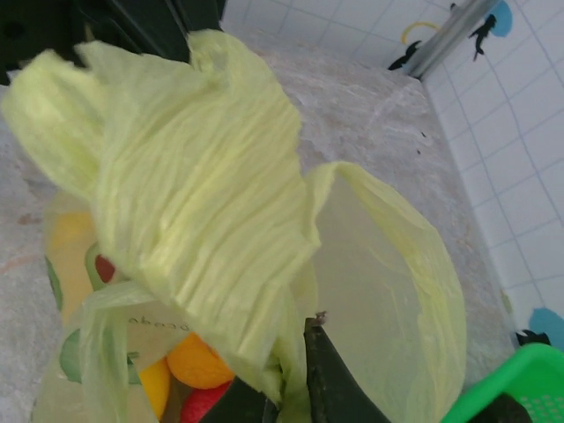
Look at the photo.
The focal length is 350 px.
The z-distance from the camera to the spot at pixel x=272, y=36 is 60 cm.
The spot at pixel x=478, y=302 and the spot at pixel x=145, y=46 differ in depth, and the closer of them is the spot at pixel x=145, y=46.
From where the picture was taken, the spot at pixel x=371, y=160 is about 55 cm away.
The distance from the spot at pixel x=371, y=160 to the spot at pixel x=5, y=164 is 46 cm.
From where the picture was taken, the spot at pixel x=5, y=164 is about 34 cm away.
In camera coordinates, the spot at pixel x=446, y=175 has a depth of 61 cm.
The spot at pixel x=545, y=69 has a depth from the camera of 53 cm.
